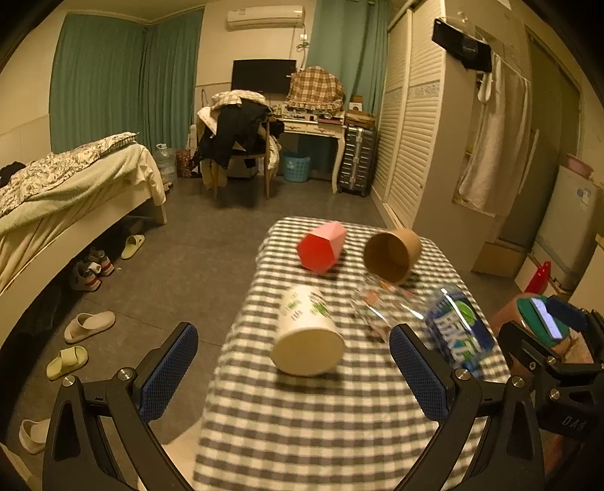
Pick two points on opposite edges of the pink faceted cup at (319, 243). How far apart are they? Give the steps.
Real span ≈ 6.0 cm
Edges: (309, 232), (337, 261)
Span in pixels = √((337 − 309)² + (261 − 232)²) = 40 px
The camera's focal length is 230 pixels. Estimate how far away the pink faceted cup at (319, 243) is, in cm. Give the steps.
Distance = focal length × real span / span in pixels = 230 × 6.0 / 40 = 34.5 cm
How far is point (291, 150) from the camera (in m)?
2.438
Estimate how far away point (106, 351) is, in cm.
63.4
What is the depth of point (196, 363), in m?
0.706
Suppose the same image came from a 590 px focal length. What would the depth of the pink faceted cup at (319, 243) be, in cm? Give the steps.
Distance = focal length × real span / span in pixels = 590 × 6.0 / 40 = 88.5 cm
